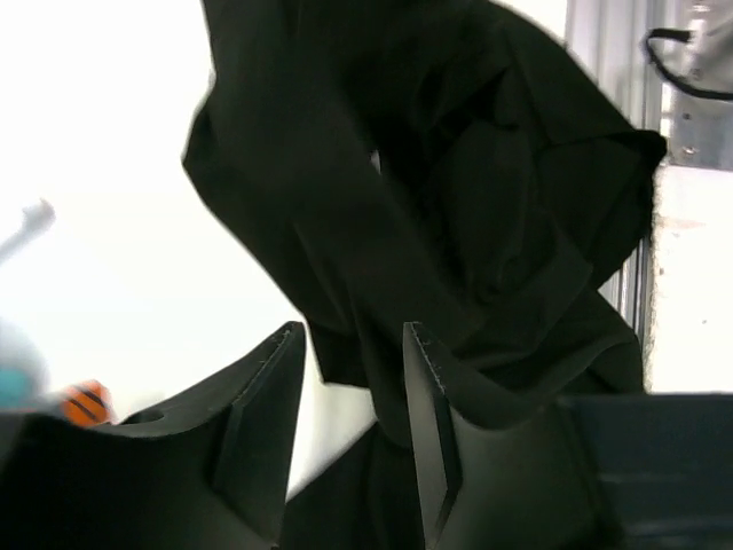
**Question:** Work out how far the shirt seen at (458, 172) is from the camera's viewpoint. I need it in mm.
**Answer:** 313 millimetres

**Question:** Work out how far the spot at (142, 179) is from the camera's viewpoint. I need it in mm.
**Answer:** 335 millimetres

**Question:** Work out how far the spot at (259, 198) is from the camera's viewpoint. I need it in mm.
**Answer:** 305 millimetres

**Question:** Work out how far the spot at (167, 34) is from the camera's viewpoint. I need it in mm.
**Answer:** 343 millimetres

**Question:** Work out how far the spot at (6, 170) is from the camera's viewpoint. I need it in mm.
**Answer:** 330 millimetres

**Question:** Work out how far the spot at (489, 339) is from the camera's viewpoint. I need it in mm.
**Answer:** 292 millimetres

